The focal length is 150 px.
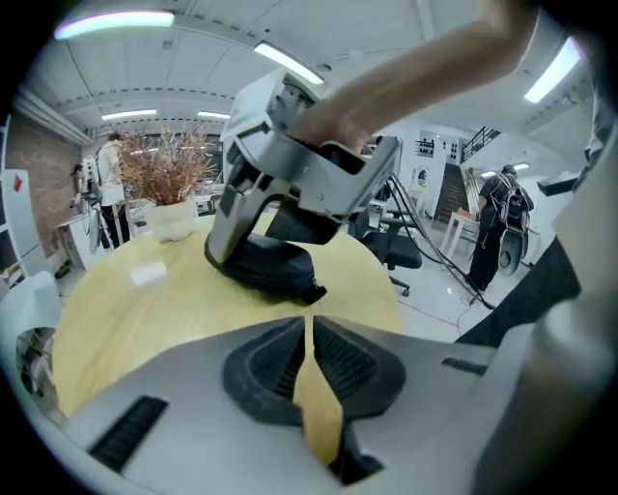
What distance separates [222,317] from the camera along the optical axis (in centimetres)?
12.4

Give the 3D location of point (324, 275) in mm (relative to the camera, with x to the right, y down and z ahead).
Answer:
(23, 44, 206)

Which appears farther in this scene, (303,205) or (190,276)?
(190,276)

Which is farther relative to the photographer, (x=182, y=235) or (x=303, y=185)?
(x=182, y=235)

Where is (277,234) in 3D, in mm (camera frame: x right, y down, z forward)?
(-42, -14, 194)

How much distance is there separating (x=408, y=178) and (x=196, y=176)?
130.53 inches

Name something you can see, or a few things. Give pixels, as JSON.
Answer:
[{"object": "case", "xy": [271, 266]}]

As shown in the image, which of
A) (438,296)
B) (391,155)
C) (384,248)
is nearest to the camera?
(391,155)

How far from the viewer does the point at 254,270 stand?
0.137m

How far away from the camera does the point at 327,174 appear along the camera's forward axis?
10.4 cm

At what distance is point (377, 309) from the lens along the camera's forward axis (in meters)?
0.150

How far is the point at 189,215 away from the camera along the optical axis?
27.5cm

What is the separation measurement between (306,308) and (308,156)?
0.145 metres

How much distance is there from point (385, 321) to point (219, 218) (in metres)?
0.203

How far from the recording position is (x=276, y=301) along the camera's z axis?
15.3 centimetres

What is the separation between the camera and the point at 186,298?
136mm

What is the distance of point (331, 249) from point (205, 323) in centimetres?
23.1

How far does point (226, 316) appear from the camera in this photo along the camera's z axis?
126mm
